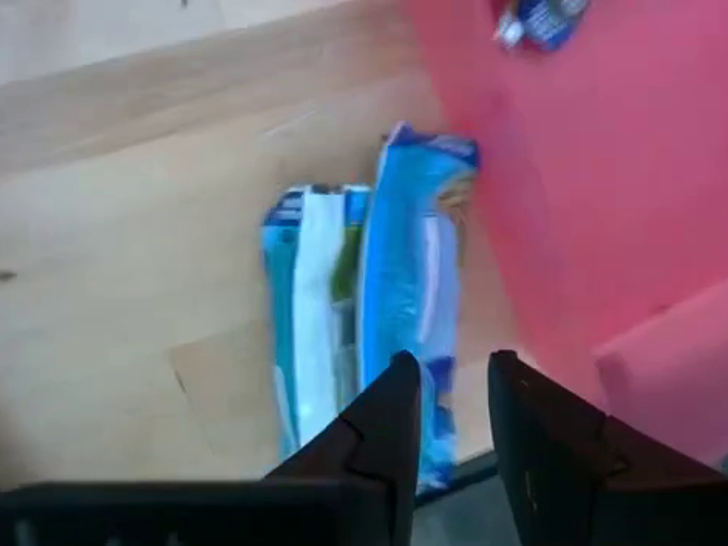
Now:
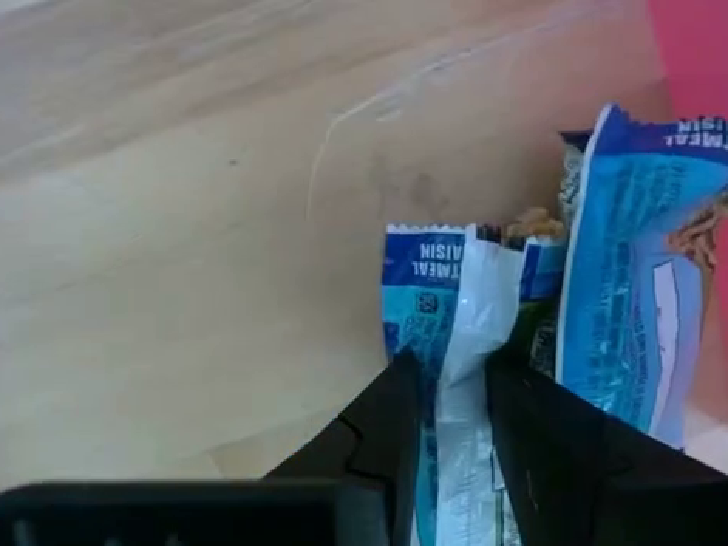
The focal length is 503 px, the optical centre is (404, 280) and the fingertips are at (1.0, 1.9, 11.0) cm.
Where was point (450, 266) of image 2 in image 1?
[300, 212]
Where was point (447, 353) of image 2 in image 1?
[297, 267]
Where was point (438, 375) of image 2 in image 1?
[292, 281]
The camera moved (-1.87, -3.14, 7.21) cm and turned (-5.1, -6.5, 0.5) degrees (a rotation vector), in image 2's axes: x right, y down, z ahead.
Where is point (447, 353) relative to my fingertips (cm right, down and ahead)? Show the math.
In image 1: (297, 267)
Lens distortion: small
With the camera's turn undone = (297, 267) rotated by (5.1, 6.5, -0.5) degrees = (355, 223)
Disparity in y = 223 − 353 = -130 px
Pixels from centre = 223 − 280 = -57 px
Depth = (focal length × move down − pixels from centre × move ahead) / disparity = (503 × (-3.14) − (-57) × 7.21) / (-130) = (-1579.42 − (-410.97)) / (-130) = -1168.45 / (-130) = 9.0 cm
Right of the camera = (x − centre x) × depth / focal length = (447 − 404) × 9.0 / 503 = 0.8 cm
Down from the camera = (y − centre y) × depth / focal length = (353 − 280) × 9.0 / 503 = 1.3 cm
From the fingertips = (right, down, depth) − fingertips = (0.8, 1.3, 9.0) − (1.0, 1.9, 11.0) = (-0.2, -0.6, -2.0) cm
If I closed now, would that point be between the fingertips? maybe
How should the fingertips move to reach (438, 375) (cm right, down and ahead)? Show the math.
In image 1: (292, 281)
Lens distortion: small
With the camera's turn undone = (292, 281) rotated by (5.1, 6.5, -0.5) degrees = (350, 237)
Disparity in y = 237 − 375 = -138 px
Pixels from centre = 237 − 280 = -43 px
Depth = (focal length × move down − pixels from centre × move ahead) / disparity = (503 × (-3.14) − (-43) × 7.21) / (-138) = (-1579.42 − (-310.03)) / (-138) = -1269.39 / (-138) = 9.2 cm
Right of the camera = (x − centre x) × depth / focal length = (438 − 404) × 9.2 / 503 = 0.6 cm
Down from the camera = (y − centre y) × depth / focal length = (375 − 280) × 9.2 / 503 = 1.7 cm
From the fingertips = (right, down, depth) − fingertips = (0.6, 1.7, 9.2) − (1.0, 1.9, 11.0) = (-0.4, -0.2, -1.8) cm
If I closed now, would that point be between the fingertips? yes
